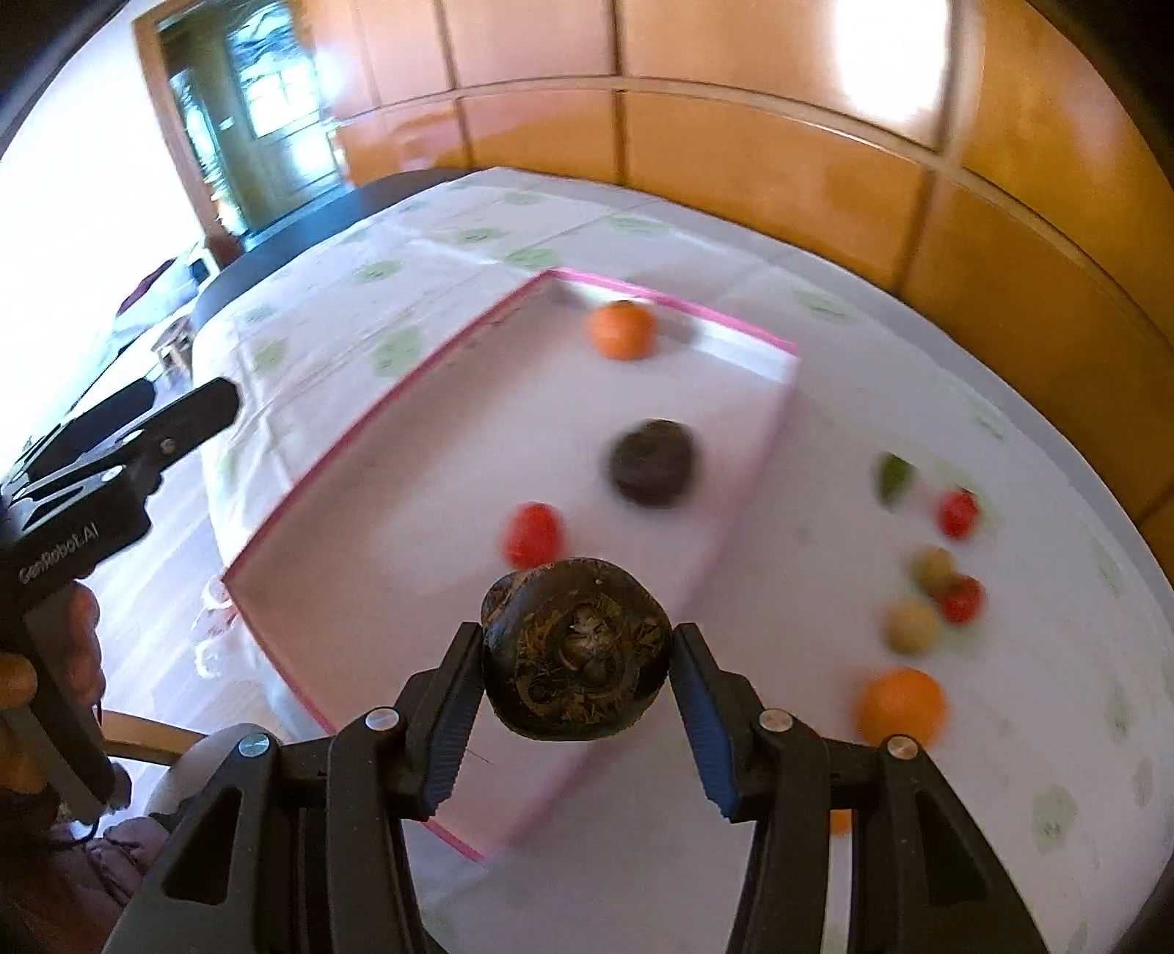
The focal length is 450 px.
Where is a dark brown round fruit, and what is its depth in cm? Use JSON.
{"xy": [577, 650], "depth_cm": 10.1}
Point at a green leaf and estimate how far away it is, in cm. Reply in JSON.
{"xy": [894, 475], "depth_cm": 21.7}
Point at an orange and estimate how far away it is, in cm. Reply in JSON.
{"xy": [621, 329], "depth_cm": 25.2}
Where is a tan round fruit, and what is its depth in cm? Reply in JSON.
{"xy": [910, 624], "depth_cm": 16.5}
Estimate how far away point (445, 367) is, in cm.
26.6
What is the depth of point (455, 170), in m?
0.64
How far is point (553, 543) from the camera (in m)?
0.19
